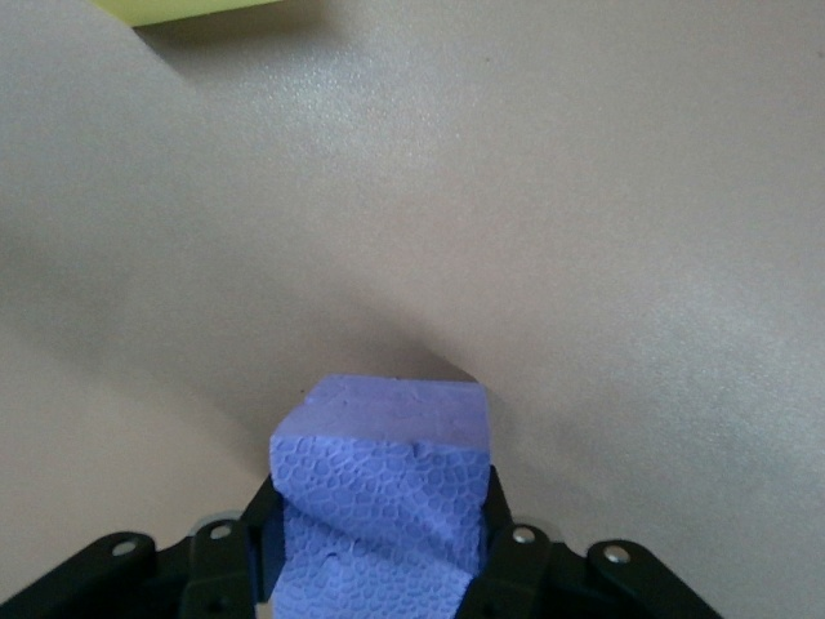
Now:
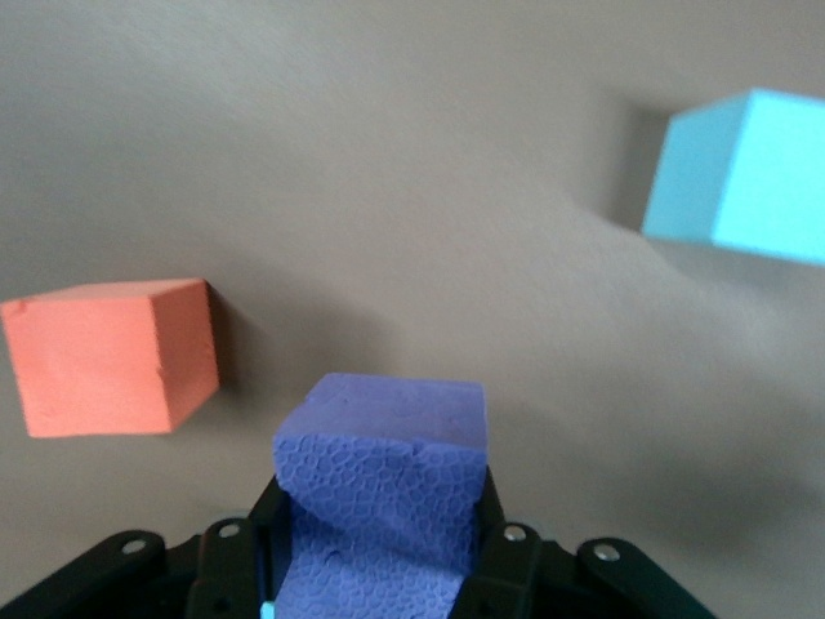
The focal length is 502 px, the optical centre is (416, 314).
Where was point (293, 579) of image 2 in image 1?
moved
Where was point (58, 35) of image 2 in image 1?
hidden
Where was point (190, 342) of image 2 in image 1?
out of view
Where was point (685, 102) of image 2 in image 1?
out of view
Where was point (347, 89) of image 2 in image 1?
out of view
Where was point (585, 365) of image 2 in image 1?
out of view
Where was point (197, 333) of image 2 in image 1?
out of view
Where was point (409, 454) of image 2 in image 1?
moved
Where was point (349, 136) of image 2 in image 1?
out of view
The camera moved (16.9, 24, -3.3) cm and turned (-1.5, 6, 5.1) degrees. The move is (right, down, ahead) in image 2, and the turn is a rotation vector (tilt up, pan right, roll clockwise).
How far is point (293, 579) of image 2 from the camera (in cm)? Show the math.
In image 1: it moved, so can't triangulate
Depth ≈ 13.6 cm
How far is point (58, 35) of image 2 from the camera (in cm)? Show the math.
In image 1: hidden, so can't triangulate
Depth ≈ 23.6 cm
